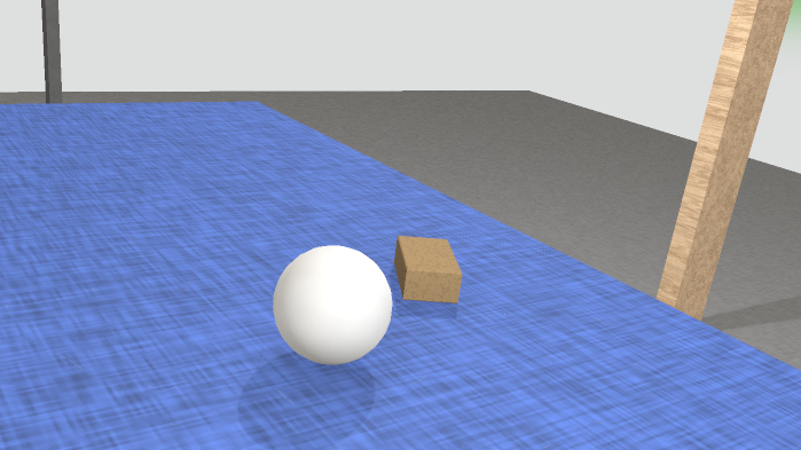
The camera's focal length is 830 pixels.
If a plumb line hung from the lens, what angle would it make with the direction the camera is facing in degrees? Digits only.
71

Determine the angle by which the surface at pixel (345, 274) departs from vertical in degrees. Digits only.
54

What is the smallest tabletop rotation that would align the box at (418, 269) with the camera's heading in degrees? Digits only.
8

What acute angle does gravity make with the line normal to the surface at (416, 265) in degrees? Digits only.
2

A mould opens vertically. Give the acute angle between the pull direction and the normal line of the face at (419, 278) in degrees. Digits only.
90

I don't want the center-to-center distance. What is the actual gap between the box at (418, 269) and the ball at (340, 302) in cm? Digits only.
7

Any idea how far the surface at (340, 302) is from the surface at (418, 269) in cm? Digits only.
13

